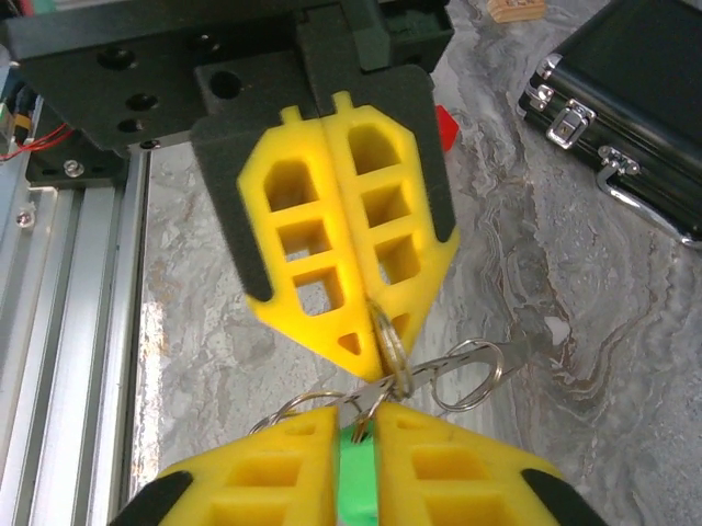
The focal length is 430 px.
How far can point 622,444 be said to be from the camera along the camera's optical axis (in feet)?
0.912

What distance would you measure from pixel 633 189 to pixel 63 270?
453 mm

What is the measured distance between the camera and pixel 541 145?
1.308 ft

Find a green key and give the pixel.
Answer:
[353,475]

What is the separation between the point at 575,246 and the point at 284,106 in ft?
1.070

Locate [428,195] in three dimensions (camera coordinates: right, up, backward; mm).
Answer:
(17, 15, -97)

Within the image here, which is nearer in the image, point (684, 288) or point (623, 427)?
point (623, 427)

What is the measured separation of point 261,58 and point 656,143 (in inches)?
13.89

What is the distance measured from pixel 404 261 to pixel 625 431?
0.886ft

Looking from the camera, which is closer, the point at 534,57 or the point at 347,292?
the point at 347,292

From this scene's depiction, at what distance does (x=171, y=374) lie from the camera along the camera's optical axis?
0.891ft

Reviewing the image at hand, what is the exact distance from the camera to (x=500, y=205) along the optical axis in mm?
361

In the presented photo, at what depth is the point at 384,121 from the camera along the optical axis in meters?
0.092

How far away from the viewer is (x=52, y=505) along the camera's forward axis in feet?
0.768

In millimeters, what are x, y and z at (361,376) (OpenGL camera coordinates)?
(2, -26, -99)

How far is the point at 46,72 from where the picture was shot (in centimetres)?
7.9

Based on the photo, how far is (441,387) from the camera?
0.934 ft

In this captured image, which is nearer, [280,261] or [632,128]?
[280,261]
